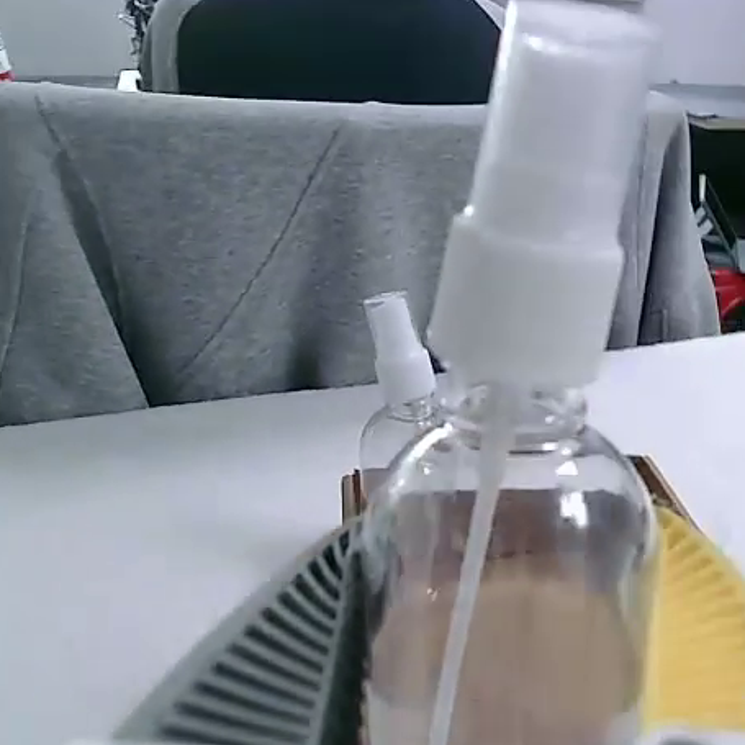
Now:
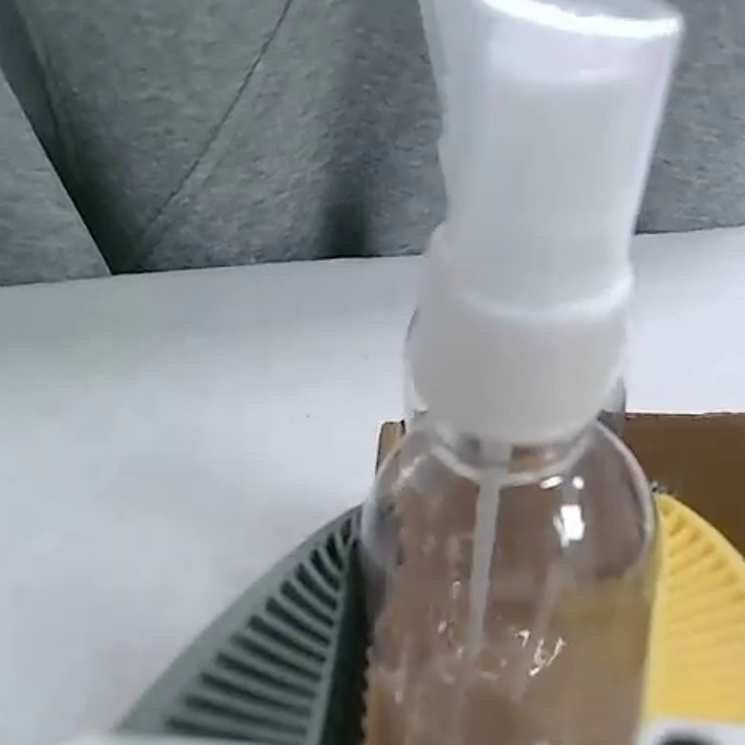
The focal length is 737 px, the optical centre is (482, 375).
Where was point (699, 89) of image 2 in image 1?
hidden
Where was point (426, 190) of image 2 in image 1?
[355, 348]
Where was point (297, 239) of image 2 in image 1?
[272, 379]
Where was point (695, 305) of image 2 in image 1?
hidden
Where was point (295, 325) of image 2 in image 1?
[279, 433]
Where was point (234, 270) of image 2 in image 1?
[236, 402]
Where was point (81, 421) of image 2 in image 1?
[154, 495]
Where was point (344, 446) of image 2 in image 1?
[315, 500]
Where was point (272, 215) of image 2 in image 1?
[260, 365]
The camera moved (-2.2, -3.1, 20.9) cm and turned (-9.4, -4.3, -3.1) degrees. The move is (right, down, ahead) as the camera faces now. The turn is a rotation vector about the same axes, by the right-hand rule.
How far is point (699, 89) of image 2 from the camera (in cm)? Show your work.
Match in image 1: hidden, so can't triangulate
Depth ≈ 38.1 cm
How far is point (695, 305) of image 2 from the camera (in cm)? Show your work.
Match in image 1: hidden, so can't triangulate
Depth ≈ 36.6 cm
